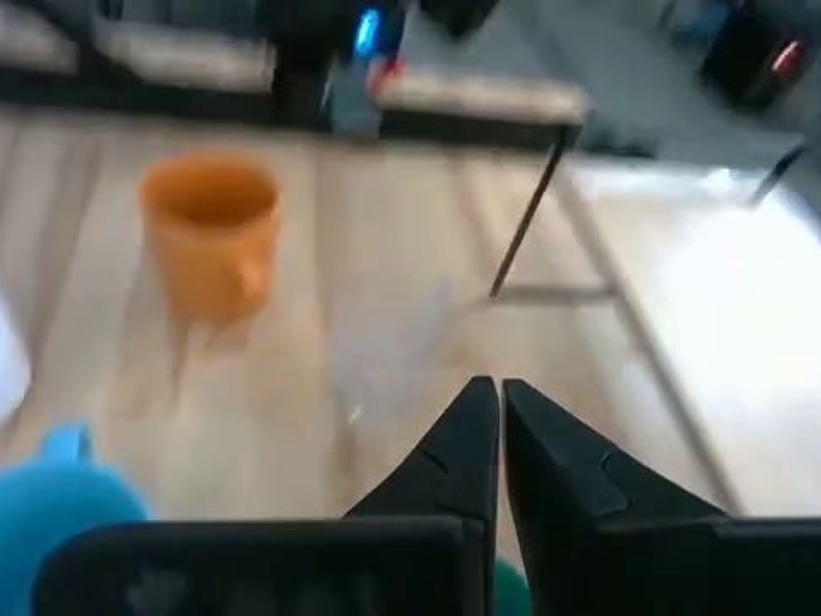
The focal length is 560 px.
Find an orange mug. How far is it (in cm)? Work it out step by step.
Pixel: (209, 194)
Endpoints: (209, 154), (209, 320)
Size in pixels = 320 - 154 = 166 px
Actual size ~ 11.5 cm
Distance from the camera = focal length * actual size / size in pixels = 560 * 11.5 / 166 = 38.8 cm
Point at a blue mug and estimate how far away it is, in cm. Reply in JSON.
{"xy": [0, 524], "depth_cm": 23.3}
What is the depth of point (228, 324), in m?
0.408
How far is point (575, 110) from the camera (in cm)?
76.5
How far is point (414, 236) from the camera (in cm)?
52.2
